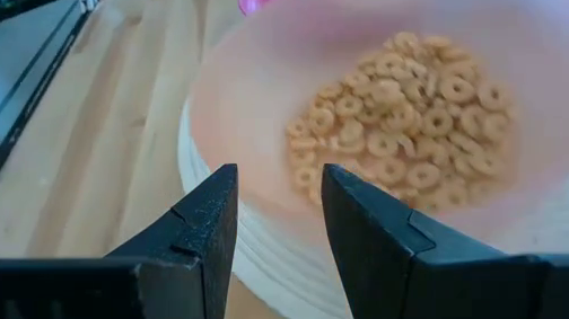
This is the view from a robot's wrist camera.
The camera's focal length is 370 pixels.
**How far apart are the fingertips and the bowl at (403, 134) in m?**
0.114 meters

